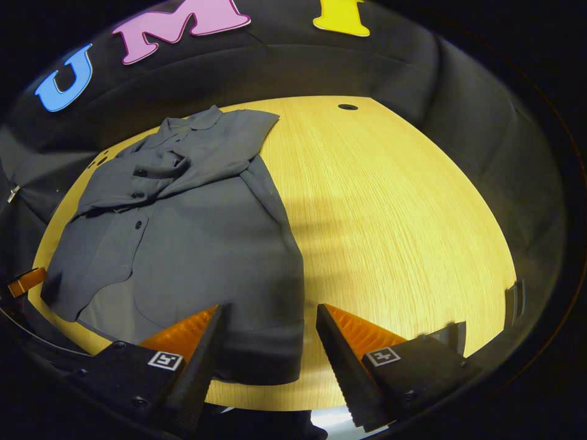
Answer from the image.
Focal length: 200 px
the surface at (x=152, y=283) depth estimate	17.0 cm.
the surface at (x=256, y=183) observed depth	25.1 cm.
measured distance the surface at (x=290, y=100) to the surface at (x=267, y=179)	43.0 cm.
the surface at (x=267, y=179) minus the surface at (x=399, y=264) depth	7.9 cm.
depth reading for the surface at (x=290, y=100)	49.8 cm.
